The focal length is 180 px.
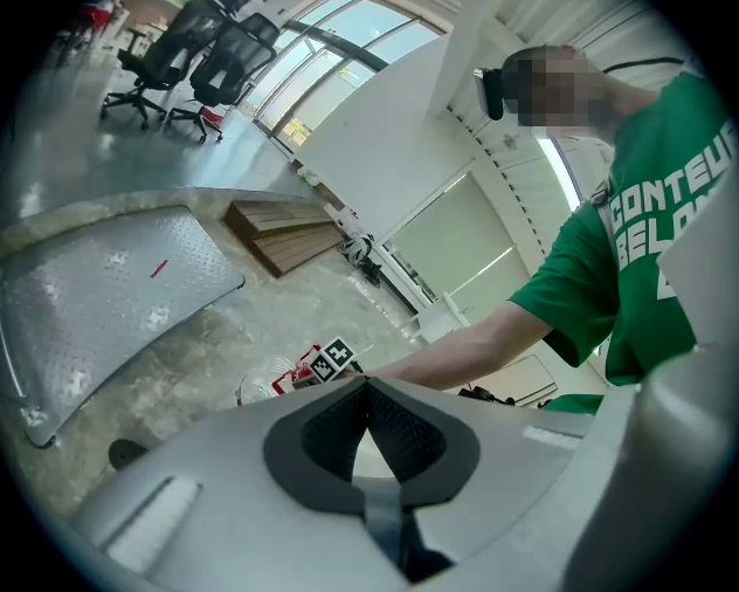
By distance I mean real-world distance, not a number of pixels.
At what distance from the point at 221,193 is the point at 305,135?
118.49 inches

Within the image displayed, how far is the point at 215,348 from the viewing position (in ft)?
2.180

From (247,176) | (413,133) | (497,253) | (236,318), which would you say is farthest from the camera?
(497,253)

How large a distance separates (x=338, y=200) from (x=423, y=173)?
1.524 metres

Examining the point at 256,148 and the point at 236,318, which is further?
the point at 256,148

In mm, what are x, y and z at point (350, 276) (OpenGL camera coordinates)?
(-257, 258, -2338)

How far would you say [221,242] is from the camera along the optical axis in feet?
3.297

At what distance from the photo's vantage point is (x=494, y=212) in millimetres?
2738

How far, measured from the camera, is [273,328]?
3.278ft

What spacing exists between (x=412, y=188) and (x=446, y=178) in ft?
2.003

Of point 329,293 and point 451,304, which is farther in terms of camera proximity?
point 451,304

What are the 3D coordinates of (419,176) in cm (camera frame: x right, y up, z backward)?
(83.2, 199.7, -256.4)

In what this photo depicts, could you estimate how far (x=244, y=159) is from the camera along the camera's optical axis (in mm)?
1352

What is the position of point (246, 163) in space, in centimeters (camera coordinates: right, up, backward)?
(-125.7, 135.5, -132.7)

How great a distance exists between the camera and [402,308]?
3.274 meters

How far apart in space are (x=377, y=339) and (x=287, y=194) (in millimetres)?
1860

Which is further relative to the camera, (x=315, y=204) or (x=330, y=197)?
(x=330, y=197)

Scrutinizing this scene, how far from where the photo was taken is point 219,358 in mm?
654

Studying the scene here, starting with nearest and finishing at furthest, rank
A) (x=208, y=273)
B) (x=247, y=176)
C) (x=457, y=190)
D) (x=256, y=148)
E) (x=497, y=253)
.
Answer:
(x=208, y=273), (x=247, y=176), (x=256, y=148), (x=457, y=190), (x=497, y=253)

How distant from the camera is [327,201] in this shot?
112.72 inches

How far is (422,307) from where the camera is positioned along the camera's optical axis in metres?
3.551

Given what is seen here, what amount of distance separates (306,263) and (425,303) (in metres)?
2.551

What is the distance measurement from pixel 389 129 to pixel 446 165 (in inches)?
43.71
